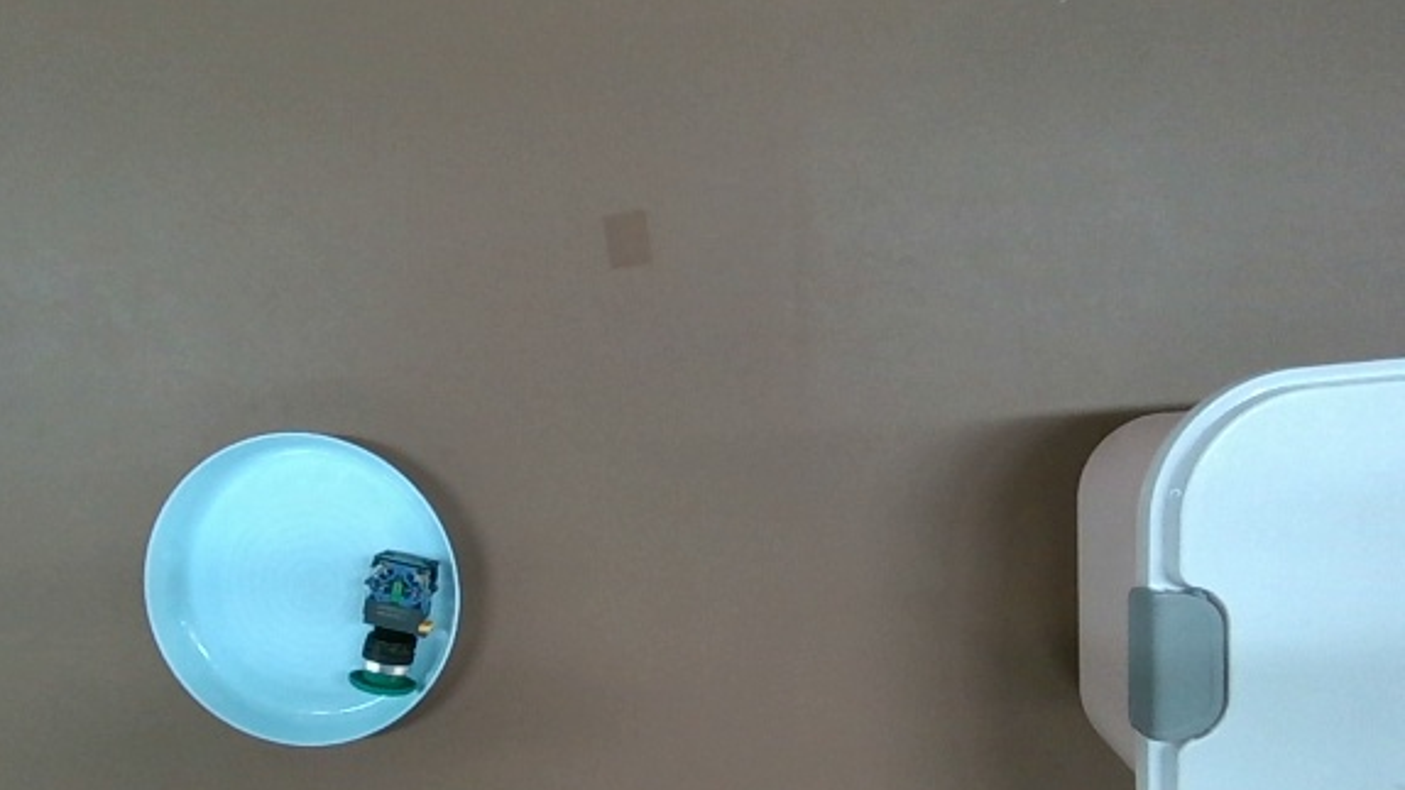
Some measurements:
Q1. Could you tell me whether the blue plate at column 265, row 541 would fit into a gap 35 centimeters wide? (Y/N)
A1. Y

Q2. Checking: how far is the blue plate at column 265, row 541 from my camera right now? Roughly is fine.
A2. 56 centimeters

